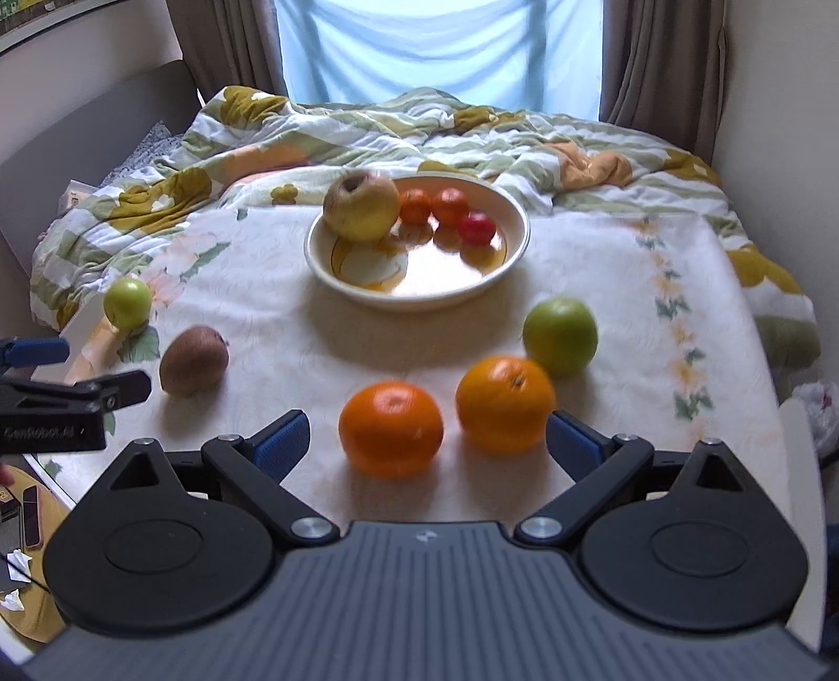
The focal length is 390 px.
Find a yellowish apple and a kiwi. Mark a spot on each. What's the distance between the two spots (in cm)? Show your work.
Yellowish apple: at (362, 206), depth ≈ 32.2 cm
Kiwi: at (194, 360), depth ≈ 24.5 cm
Offset across the image ≈ 16.9 cm
Depth offset = 32.2 - 24.5 = 7.7 cm
Straight-line distance = sqrt(offset across the image^2 + depth offset^2) = sqrt(16.9^2 + 7.7^2) = 18.6 cm
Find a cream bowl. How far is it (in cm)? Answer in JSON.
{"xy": [444, 272], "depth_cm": 33.1}
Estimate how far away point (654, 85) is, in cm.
98.2
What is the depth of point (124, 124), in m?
0.99
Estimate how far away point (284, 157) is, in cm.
89.9
